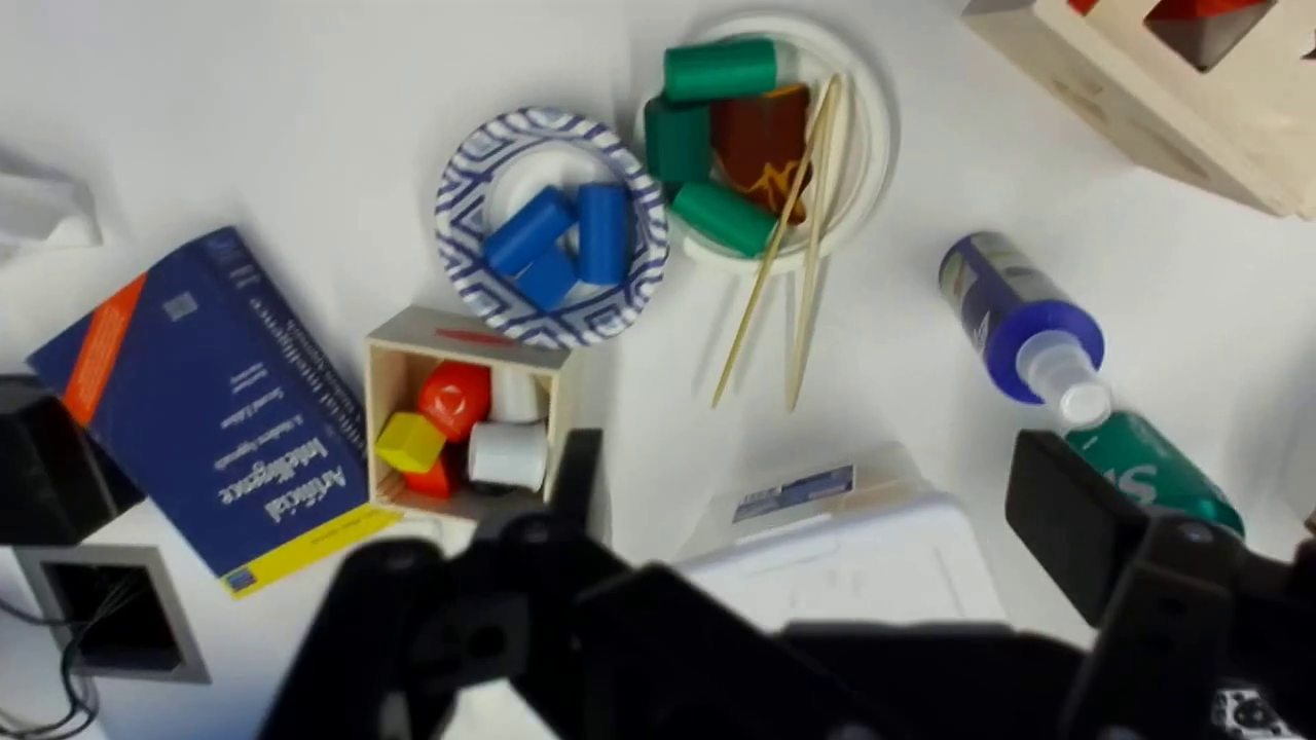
(1) If a robot asked for the item further right, in the camera's view, chose wrongly, which did it take, the book or the spray bottle seen at (1018, 309)?
Solution: the book
(2) Which vertical edge of the picture, left or right, is furthest from the book?
Solution: right
